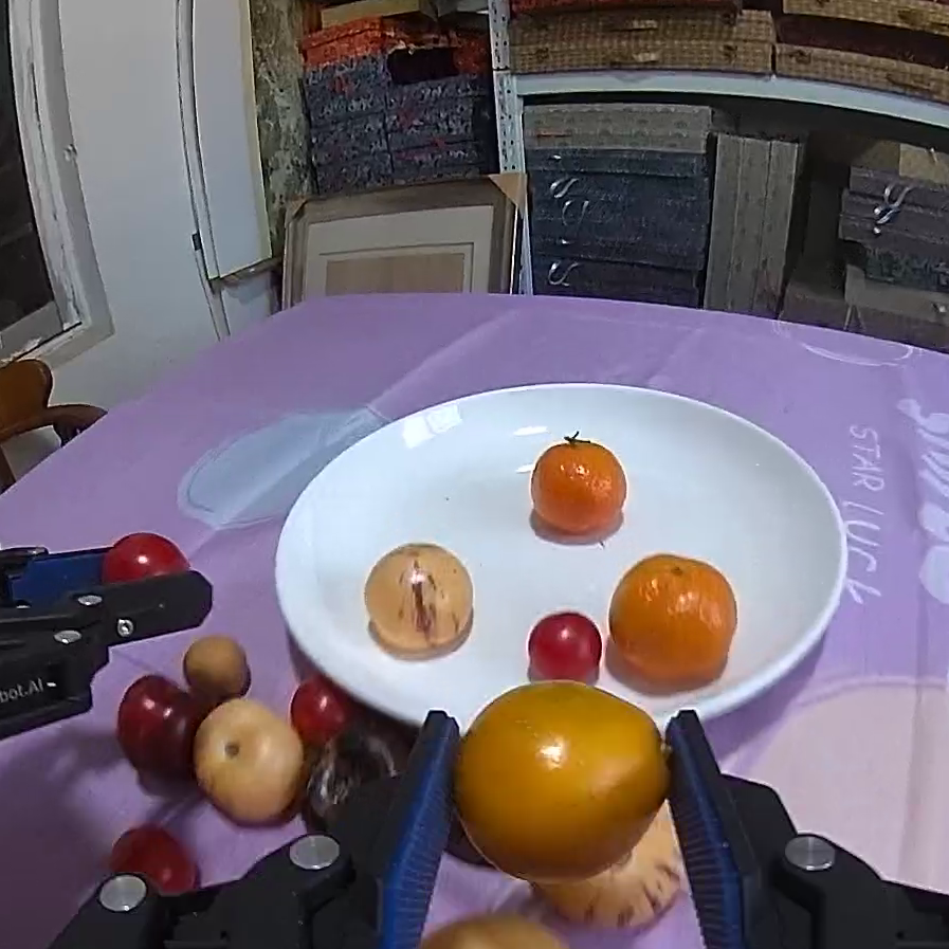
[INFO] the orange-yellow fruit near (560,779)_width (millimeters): 38
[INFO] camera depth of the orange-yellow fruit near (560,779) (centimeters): 10.5
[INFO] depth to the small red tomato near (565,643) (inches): 9.4
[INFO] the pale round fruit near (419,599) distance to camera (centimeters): 24.9
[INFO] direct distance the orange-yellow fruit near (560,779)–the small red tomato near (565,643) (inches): 5.2
